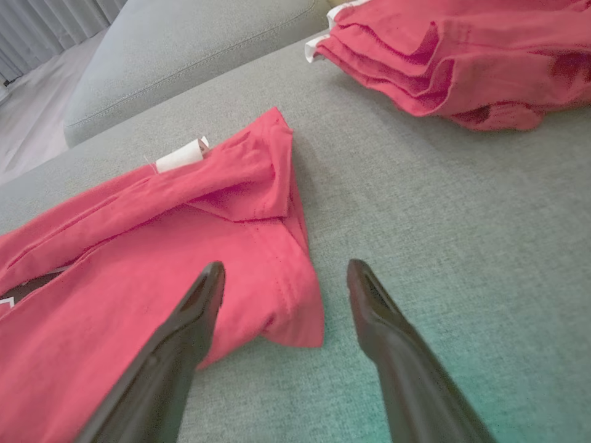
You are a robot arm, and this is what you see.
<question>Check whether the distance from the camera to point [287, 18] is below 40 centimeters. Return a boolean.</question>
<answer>False</answer>
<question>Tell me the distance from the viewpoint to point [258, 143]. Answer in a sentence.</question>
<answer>In camera coordinates, point [258, 143] has a depth of 16.5 centimeters.</answer>
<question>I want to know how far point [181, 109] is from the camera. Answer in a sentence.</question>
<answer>In camera coordinates, point [181, 109] has a depth of 30.4 centimeters.</answer>
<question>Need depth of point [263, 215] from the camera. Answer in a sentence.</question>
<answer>The depth at point [263, 215] is 15.7 centimeters.</answer>
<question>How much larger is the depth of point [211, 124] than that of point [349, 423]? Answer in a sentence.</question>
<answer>Depth-wise, point [211, 124] exceeds point [349, 423] by 14.8 centimeters.</answer>
